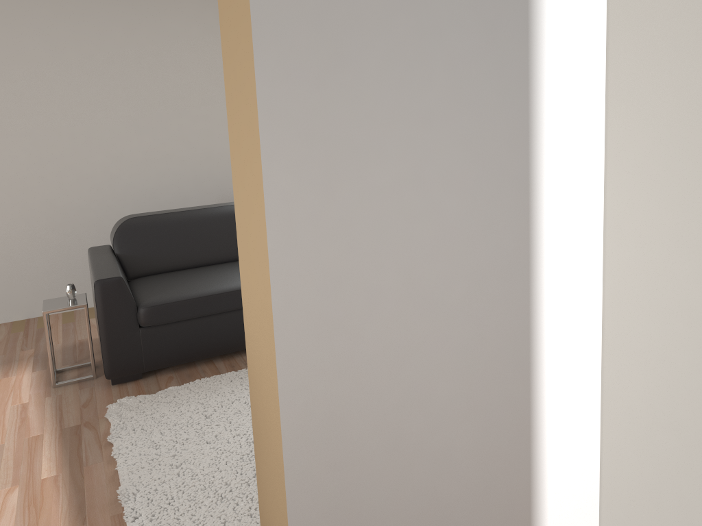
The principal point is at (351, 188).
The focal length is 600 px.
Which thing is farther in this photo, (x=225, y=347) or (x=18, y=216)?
(x=18, y=216)

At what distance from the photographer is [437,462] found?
150 centimetres

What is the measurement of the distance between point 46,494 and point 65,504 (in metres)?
0.13

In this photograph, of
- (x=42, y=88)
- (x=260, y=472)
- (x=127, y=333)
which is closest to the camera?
(x=260, y=472)

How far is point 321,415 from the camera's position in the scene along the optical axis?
1.34 meters

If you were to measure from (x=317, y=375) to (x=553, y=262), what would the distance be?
0.70 meters

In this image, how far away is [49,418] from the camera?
3171 mm

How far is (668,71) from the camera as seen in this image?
0.50m

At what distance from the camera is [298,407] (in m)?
1.32

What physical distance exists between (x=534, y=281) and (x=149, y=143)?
4027 mm

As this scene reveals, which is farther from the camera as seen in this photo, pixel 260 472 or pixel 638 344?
pixel 260 472

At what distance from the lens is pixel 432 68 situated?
136cm

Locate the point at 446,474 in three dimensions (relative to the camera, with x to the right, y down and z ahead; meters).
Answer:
(0.24, 0.72, 1.52)

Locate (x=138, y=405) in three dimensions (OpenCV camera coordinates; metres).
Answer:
(-1.13, 1.15, 3.20)

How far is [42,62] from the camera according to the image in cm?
453

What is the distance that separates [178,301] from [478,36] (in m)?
2.70

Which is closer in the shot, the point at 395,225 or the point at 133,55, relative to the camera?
the point at 395,225

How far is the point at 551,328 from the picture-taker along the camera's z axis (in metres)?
1.61

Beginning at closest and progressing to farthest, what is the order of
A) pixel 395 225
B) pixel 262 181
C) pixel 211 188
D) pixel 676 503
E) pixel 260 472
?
pixel 676 503
pixel 262 181
pixel 395 225
pixel 260 472
pixel 211 188

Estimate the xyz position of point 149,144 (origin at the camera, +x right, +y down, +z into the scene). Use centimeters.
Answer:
(-165, -36, 494)

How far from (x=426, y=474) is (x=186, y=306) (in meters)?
2.37

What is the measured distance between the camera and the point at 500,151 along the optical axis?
147 centimetres

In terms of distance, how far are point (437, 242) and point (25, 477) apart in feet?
7.76
